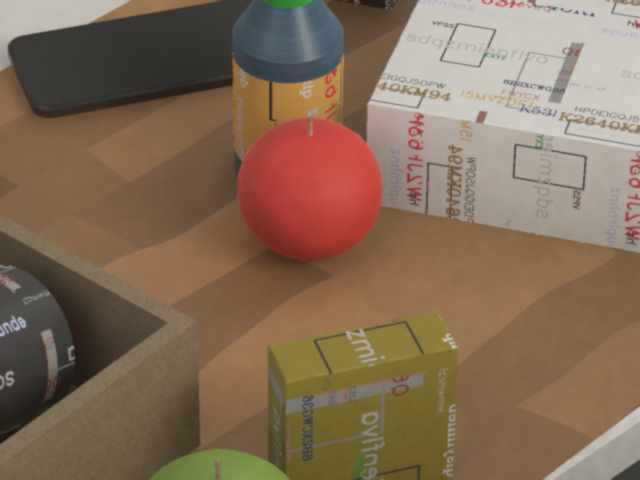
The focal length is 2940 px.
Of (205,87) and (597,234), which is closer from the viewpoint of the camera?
(597,234)

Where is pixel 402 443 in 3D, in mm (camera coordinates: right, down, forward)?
(37, 92, 1337)

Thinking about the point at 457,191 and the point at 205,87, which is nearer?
the point at 457,191

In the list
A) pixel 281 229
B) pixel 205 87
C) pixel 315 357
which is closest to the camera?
pixel 315 357

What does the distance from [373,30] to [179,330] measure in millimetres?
378

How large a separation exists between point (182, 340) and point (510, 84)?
266 mm

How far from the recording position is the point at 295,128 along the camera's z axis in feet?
4.82

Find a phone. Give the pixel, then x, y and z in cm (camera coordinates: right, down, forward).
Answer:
[127,59], at (-10.6, -9.9, 162.1)

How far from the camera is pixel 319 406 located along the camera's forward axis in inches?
51.47

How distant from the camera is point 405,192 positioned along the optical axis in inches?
59.80

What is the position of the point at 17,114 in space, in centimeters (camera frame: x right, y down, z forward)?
(-16.4, -6.8, 159.3)

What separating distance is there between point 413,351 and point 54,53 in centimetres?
39.8

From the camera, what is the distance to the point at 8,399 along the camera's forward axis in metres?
1.33

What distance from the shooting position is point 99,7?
5.504 feet

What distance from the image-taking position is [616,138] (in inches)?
57.80

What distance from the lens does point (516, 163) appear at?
58.57 inches

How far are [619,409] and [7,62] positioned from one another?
43.0 cm

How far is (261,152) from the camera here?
4.805 feet
